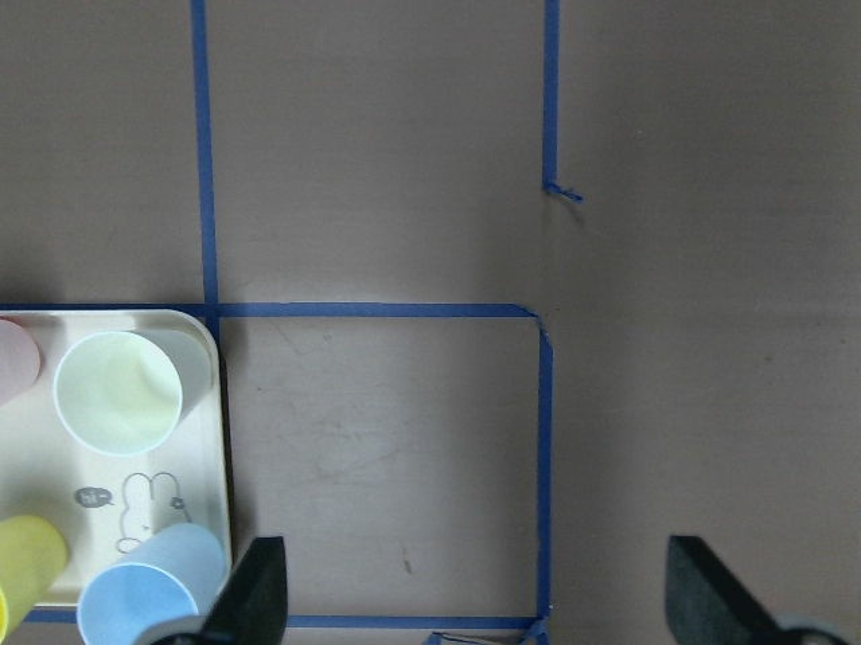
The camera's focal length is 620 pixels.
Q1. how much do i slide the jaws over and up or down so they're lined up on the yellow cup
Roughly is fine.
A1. The move is 292 mm to the left and 134 mm down.

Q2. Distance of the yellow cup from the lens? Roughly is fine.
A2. It's 431 mm away.

